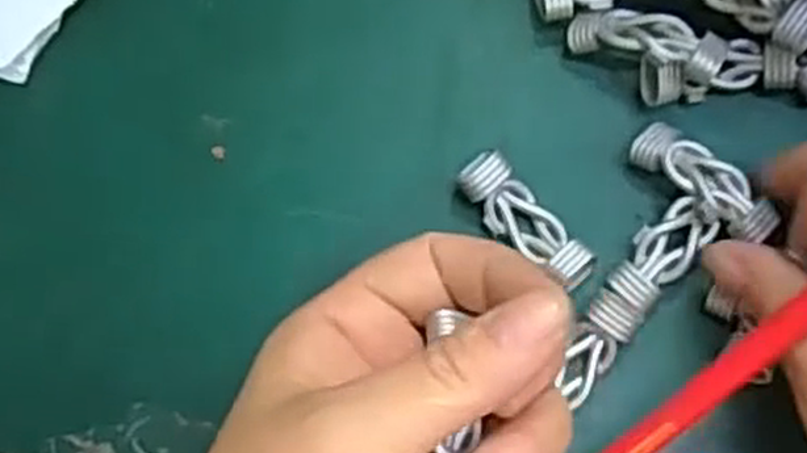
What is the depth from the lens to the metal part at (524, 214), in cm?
29.4
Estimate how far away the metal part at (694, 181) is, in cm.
29.5
